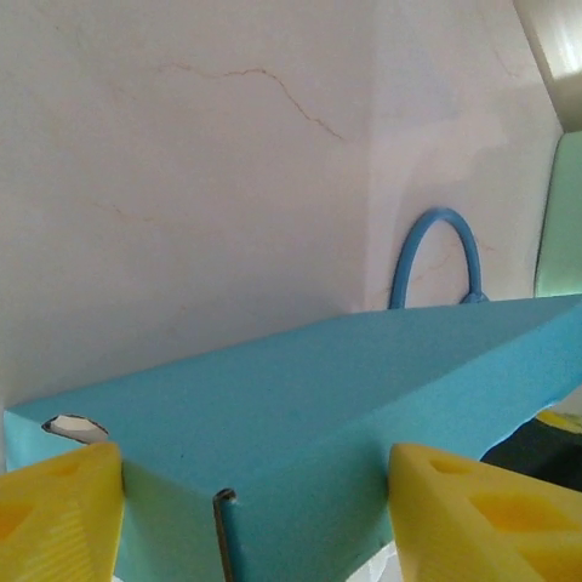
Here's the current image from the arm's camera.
Input: what correction lines the end effector up with the paper box at <255, 443>? horizontal and vertical
(in millimetres)
Output: 0 millimeters to the right, 4 millimeters up
Input: What's the z-distance of the paper box at <255, 443> from the camera? (in millimetres)
Output: roughly 94 millimeters
